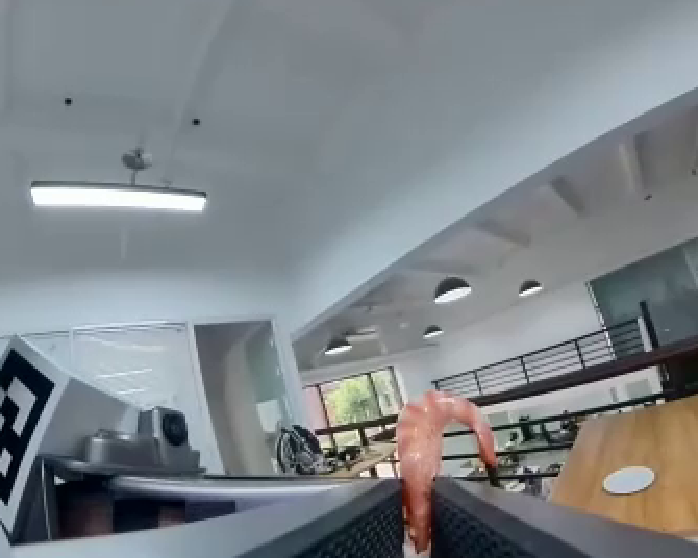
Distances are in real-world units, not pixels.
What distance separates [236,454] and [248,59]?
4152 mm

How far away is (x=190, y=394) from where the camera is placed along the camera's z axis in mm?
2767

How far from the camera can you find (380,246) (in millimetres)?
2548

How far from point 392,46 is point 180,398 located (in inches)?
137.08

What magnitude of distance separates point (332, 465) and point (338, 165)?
2.654 metres

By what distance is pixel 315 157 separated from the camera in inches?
129.55

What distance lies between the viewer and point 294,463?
211.1cm

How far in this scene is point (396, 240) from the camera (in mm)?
2393

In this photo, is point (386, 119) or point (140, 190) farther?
point (386, 119)

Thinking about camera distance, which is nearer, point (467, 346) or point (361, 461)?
point (361, 461)

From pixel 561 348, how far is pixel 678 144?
178.56 inches

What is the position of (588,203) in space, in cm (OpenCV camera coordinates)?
(449.4, -165.2, 498.6)

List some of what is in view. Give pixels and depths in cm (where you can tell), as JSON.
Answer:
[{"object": "plate", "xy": [630, 479], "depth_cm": 54.2}, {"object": "shrimp", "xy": [415, 461]}]

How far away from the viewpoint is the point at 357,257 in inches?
109.89

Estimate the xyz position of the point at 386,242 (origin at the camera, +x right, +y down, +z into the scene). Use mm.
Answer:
(289, -291, 2489)

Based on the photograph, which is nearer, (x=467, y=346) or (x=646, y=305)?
(x=646, y=305)

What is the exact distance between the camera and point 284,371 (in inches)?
133.18

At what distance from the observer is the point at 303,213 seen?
3.606 metres
